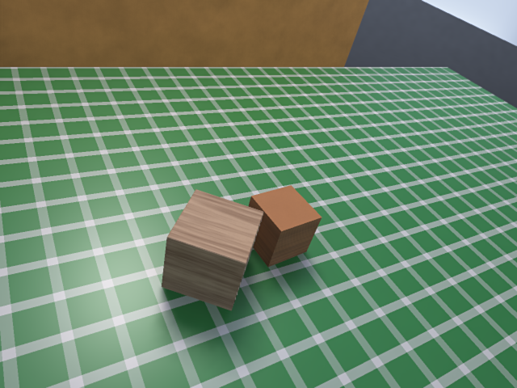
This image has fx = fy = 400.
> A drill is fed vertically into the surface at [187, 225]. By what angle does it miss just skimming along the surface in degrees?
90
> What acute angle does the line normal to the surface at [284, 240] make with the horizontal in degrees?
0
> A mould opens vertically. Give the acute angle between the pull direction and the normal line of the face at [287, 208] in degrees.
0
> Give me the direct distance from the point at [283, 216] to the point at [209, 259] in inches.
2.4
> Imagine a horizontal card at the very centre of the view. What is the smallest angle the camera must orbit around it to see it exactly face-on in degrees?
51
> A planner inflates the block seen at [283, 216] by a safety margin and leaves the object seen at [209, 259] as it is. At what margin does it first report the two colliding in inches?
0.3
